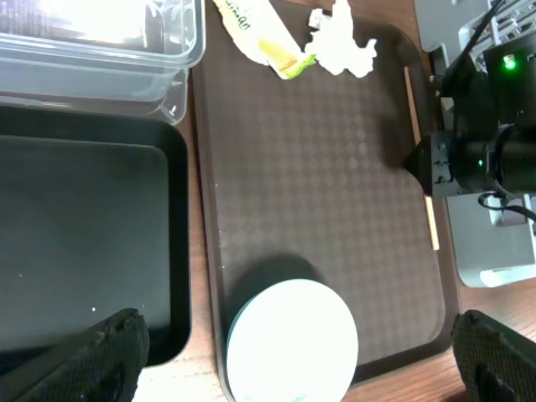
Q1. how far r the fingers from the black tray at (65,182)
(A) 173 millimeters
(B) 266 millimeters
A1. B

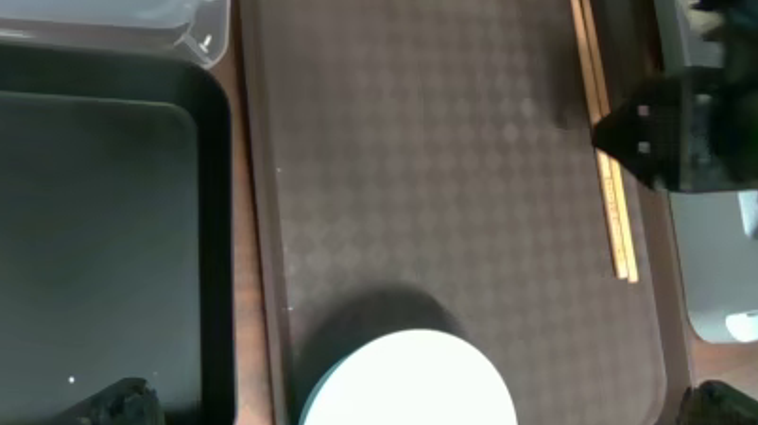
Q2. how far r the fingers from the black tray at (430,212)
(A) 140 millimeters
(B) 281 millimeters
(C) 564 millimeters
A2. B

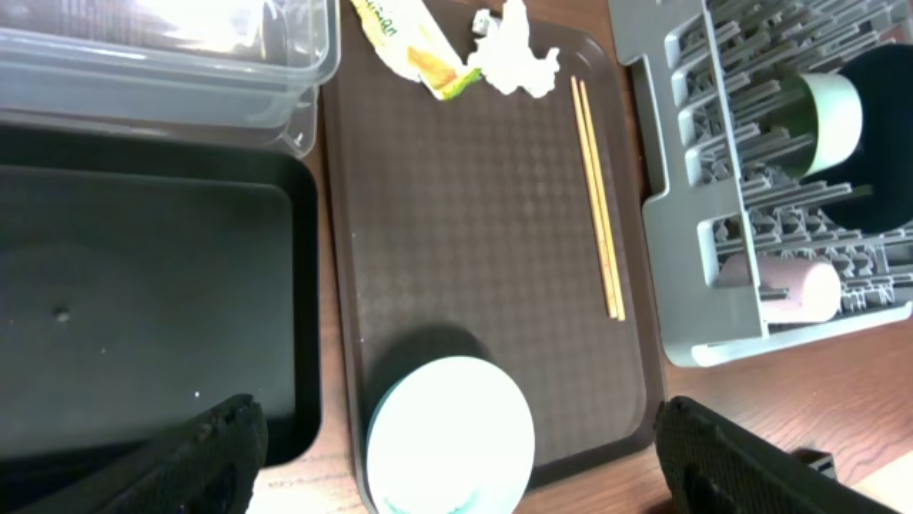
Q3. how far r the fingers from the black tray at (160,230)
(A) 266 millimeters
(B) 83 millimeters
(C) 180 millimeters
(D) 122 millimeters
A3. A

